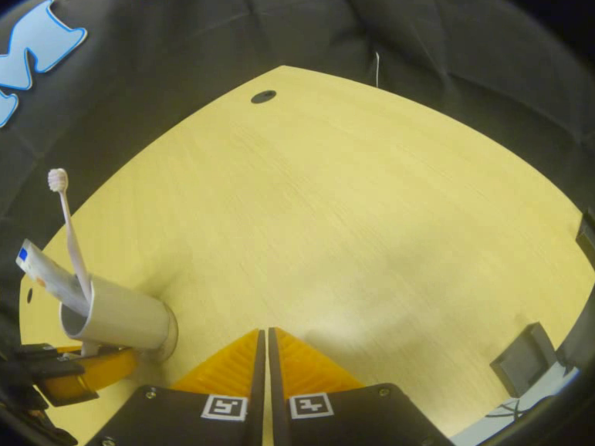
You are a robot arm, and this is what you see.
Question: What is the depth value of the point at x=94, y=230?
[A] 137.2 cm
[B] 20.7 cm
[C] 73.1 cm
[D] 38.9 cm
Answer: [D]

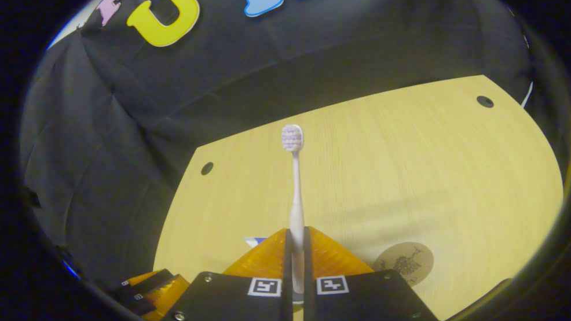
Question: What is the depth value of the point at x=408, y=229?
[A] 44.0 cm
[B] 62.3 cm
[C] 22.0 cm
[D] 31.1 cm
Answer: [C]

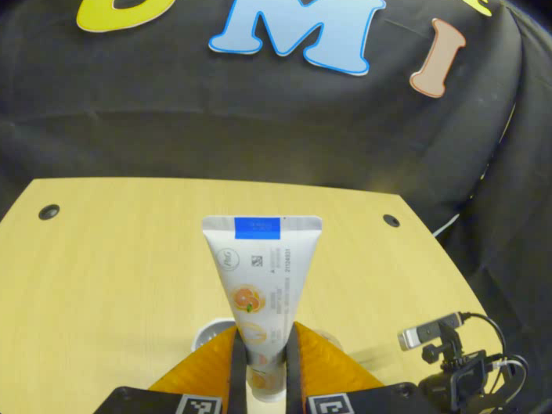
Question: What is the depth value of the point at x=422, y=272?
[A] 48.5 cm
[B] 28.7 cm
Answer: [A]

